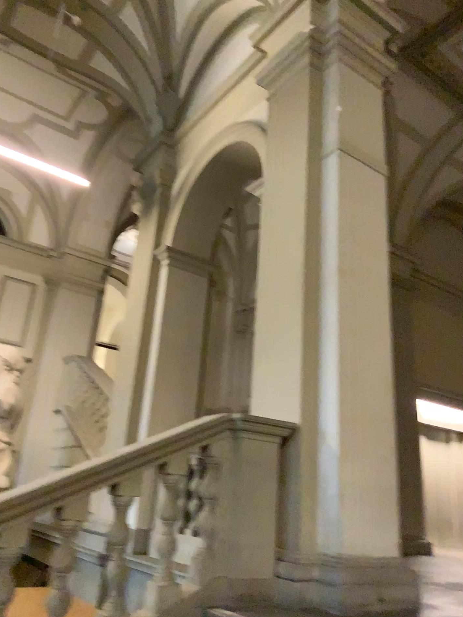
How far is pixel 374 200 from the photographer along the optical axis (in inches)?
162

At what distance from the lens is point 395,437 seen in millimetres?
3617

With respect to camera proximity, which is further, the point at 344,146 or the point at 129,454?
the point at 344,146

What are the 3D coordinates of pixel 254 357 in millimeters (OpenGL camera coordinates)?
(169, -363, -3903)

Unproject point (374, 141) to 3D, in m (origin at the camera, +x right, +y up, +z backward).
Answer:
(1.16, 1.35, -4.24)

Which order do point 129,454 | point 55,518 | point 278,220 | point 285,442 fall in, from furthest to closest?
point 278,220
point 285,442
point 129,454
point 55,518

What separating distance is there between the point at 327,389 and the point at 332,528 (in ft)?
2.74

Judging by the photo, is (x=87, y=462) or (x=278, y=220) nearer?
(x=87, y=462)

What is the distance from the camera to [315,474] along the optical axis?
328cm

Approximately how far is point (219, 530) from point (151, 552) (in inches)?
16.3

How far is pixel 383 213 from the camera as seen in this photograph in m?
4.13

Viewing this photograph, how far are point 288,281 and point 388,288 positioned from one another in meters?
0.78

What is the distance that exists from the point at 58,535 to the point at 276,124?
354 centimetres

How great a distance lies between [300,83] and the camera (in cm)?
440

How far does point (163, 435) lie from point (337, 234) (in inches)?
74.3

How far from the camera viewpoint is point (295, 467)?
10.8ft

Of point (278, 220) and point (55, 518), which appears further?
point (278, 220)

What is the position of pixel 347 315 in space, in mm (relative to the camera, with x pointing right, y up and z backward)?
(808, -49, -3654)

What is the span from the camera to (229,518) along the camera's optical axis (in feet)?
9.92

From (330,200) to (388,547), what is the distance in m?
2.40

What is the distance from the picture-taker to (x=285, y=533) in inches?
124

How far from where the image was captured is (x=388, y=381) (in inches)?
145

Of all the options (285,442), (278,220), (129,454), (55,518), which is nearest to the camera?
(55,518)
